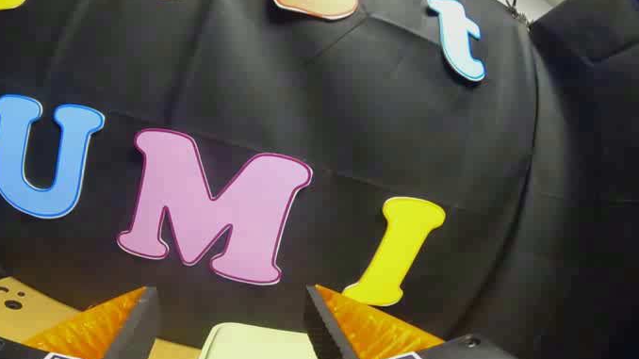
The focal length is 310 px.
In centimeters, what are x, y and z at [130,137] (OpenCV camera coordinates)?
(-35.0, -9.0, 48.2)

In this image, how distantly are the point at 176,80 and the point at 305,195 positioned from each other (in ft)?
1.151

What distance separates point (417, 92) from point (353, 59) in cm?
15.9

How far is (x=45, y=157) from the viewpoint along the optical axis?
0.428 meters

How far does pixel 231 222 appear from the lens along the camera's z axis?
54.6cm

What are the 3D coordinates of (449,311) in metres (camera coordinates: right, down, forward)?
(0.385, 0.399, 0.704)

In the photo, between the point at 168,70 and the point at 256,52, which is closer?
the point at 168,70

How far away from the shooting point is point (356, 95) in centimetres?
58.3

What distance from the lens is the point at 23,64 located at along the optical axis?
364mm

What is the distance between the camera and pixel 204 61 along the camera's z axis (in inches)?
20.00

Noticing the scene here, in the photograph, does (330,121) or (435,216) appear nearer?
(330,121)

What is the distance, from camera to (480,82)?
0.664 m

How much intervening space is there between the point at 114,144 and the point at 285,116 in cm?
33.7

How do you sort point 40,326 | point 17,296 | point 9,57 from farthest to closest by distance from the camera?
1. point 17,296
2. point 40,326
3. point 9,57

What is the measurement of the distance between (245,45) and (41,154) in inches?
19.80

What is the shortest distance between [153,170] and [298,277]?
1.248ft

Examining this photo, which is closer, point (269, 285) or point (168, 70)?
point (168, 70)

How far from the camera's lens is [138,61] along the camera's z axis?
0.471 m

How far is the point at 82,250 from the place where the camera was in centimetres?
49.6

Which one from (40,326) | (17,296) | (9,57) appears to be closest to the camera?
(9,57)

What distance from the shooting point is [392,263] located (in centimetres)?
63.2

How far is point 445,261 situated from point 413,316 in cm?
18.0

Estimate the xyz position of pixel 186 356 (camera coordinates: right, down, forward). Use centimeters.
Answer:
(-29.5, 52.6, 59.5)
